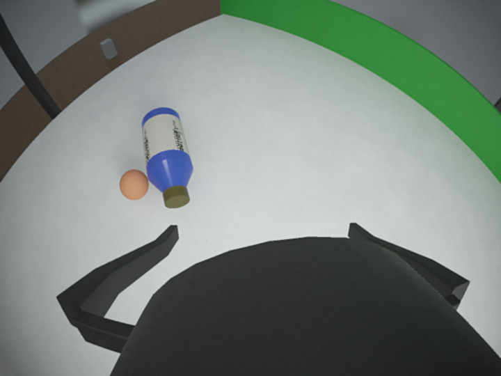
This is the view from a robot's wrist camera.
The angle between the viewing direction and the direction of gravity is 26°.
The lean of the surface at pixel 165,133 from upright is 73°.
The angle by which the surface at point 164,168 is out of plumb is 58°.
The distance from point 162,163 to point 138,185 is 5 cm.
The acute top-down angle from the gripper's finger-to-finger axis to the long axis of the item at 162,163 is 69°.
